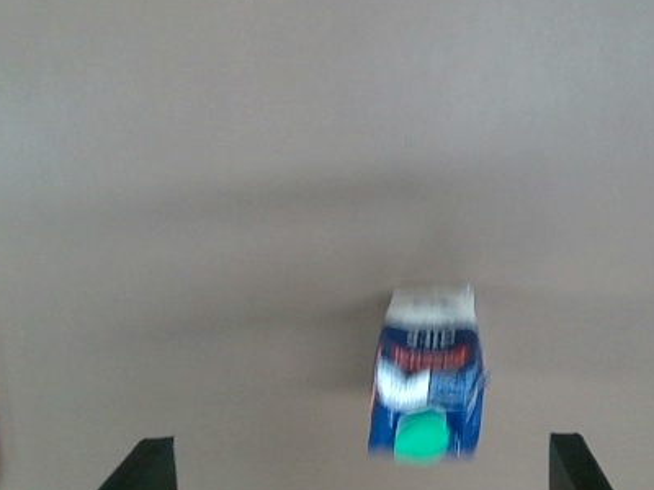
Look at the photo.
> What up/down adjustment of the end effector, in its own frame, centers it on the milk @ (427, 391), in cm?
Down: 7.7 centimeters
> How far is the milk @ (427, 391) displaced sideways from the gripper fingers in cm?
Right: 2.7 centimeters
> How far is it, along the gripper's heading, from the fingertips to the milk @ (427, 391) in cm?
22.4 centimeters
